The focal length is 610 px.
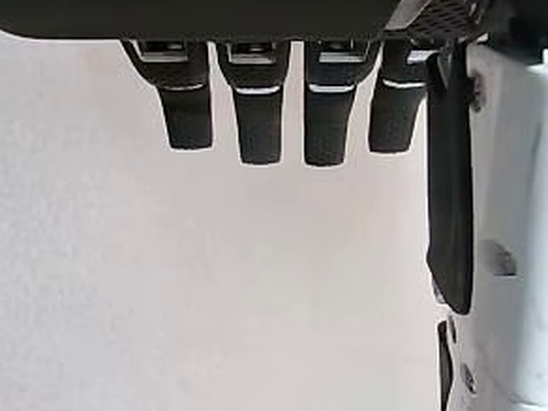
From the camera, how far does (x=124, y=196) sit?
81.6 centimetres

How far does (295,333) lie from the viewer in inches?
42.45

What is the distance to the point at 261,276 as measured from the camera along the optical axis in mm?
1019

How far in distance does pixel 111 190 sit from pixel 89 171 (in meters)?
0.040

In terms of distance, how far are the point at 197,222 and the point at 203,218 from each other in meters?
0.012

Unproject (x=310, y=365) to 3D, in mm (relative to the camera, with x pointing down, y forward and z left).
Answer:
(294, 1107, -69)

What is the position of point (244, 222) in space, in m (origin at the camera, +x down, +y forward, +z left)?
(0.028, 0.993, 0.046)

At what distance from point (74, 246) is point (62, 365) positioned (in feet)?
0.468

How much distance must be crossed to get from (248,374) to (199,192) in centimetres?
31.0

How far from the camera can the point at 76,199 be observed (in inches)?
29.98

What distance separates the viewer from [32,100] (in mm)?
722

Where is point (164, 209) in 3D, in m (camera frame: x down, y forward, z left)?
(0.005, 0.866, 0.155)

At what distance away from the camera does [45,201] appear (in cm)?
73.0

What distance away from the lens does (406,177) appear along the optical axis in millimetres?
1426

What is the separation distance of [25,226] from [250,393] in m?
0.466

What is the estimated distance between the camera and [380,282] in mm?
1311

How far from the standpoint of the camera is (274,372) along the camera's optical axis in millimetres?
1032

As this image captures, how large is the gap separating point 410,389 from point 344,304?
34.3 cm
